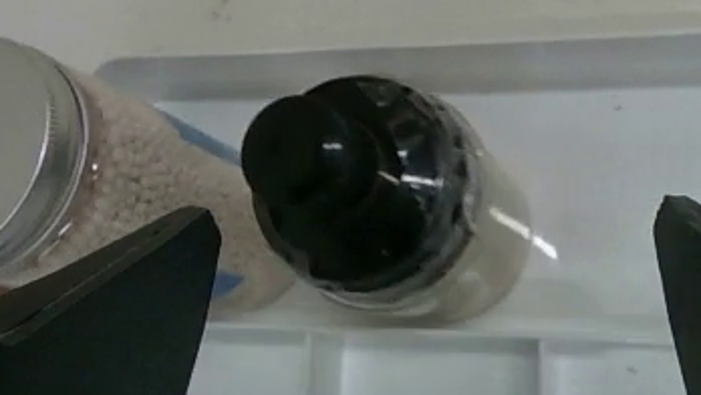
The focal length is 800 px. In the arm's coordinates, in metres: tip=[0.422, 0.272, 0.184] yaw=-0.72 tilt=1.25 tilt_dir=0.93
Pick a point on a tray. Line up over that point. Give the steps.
Tray: at (659, 134)
Spot straight below the gripper: (550, 317)
Offset right in the picture ≈ 0.045 m
Offset up in the picture ≈ 0.065 m
Picture right, in the arm's axes = (cos(yaw), sin(yaw)) = (cos(-0.72), sin(-0.72)) = (0.752, -0.659)
Picture up, in the arm's axes = (-sin(yaw), cos(yaw)) = (0.659, 0.752)
Move = offset right × picture right + offset up × picture up = 0.045 × (0.752, -0.659) + 0.065 × (0.659, 0.752) = (0.077, 0.019) m
Target = tip + move = (0.422, 0.272) + (0.077, 0.019) = (0.499, 0.291) m
Length of the move = √(0.077² + 0.019²) = 0.079 m
Lined up before moving (within 0.02 m)? 0.079 ≥ 0.02, so no
